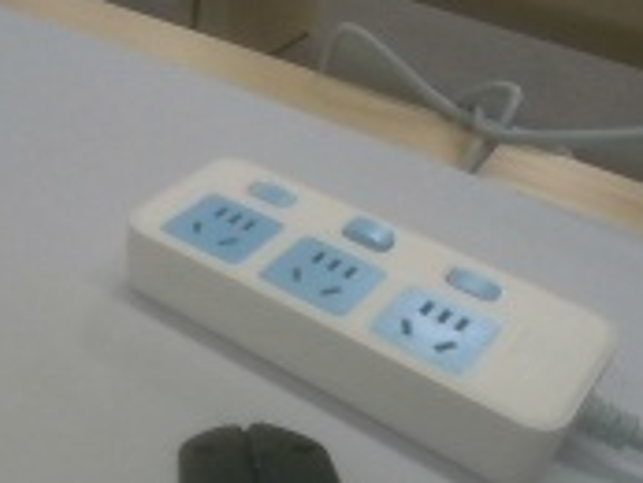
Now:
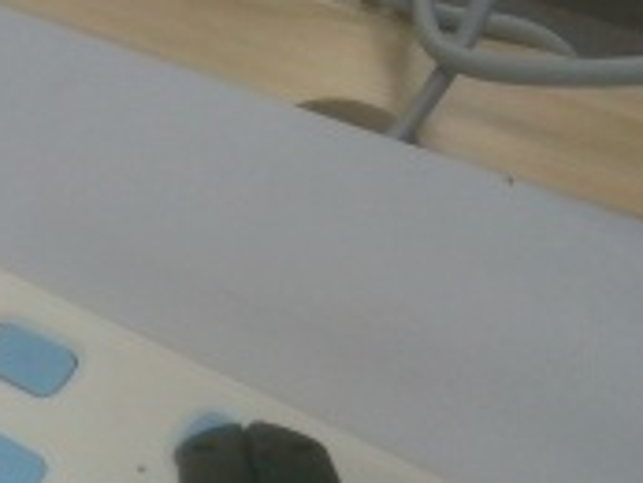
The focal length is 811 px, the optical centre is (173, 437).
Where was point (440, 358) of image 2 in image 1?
[472, 257]
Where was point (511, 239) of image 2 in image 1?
[518, 216]
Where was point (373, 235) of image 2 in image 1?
[440, 205]
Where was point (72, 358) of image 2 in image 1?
[294, 197]
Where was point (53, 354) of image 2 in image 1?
[285, 195]
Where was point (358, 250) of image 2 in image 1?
[431, 210]
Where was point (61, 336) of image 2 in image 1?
[288, 189]
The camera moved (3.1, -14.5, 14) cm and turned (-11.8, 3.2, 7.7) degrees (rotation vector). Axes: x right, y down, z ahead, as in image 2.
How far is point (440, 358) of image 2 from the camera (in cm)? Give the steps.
In image 1: (472, 257)
Lens distortion: small
With the camera's turn undone = (472, 257) rotated by (11.8, -3.2, -7.7) degrees = (402, 37)
Shift in y = 37 − 358 = -321 px
Pixels from centre = 37 − 437 = -400 px
Depth = (focal length × move down − pixels from centre × move ahead) / shift = (811 × (-14.5) − (-400) × 14) / (-321) = (-11759.5 − (-5600)) / (-321) = -6159.5 / (-321) = 19.2 cm
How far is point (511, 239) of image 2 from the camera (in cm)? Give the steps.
In image 1: (518, 216)
Lens distortion: small
With the camera's turn undone = (518, 216) rotated by (11.8, -3.2, -7.7) degrees = (447, -15)
Shift in y = -15 − 239 = -254 px
Pixels from centre = -15 − 437 = -452 px
Depth = (focal length × move down − pixels from centre × move ahead) / shift = (811 × (-14.5) − (-452) × 14) / (-254) = (-11759.5 − (-6328)) / (-254) = -5431.5 / (-254) = 21.4 cm
